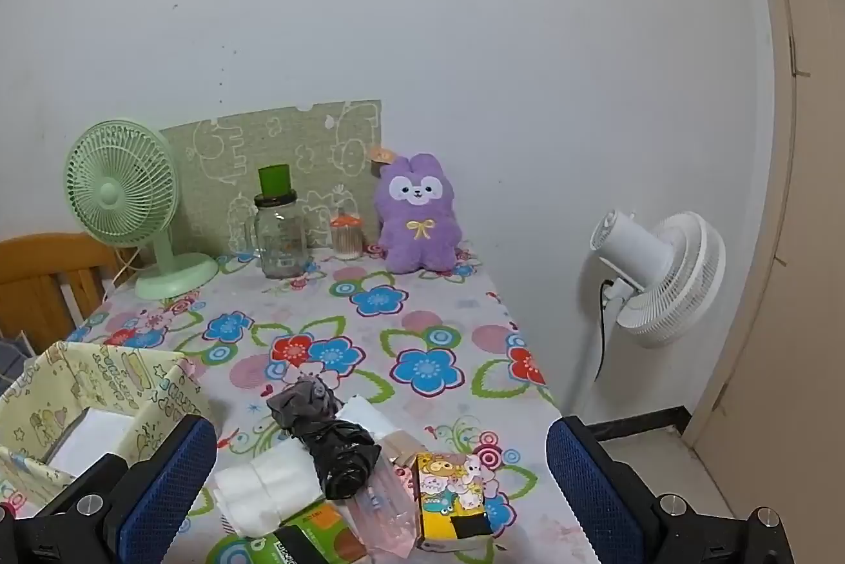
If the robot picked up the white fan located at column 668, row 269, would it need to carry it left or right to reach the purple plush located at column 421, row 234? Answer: left
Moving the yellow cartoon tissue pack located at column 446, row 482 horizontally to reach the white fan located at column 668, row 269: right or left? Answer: right
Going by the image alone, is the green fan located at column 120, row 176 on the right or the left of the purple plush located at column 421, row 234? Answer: left
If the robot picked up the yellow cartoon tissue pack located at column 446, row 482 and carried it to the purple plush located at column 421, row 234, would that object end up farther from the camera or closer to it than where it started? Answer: farther
